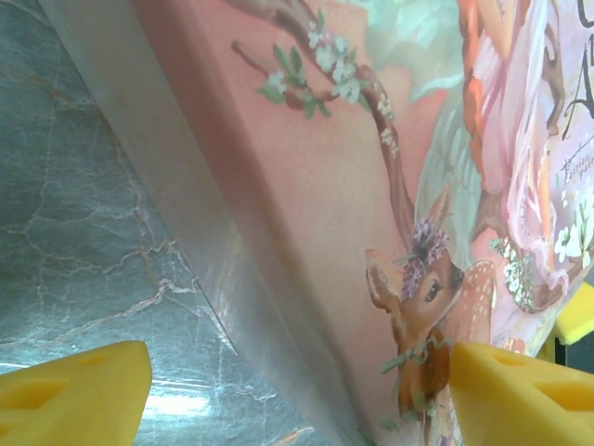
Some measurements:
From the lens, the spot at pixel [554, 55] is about 4 inches away.
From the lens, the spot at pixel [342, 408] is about 3 inches away.
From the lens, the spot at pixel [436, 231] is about 3 inches away.
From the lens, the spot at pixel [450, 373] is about 4 inches away.
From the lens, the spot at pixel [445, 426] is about 4 inches away.
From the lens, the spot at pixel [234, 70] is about 2 inches away.
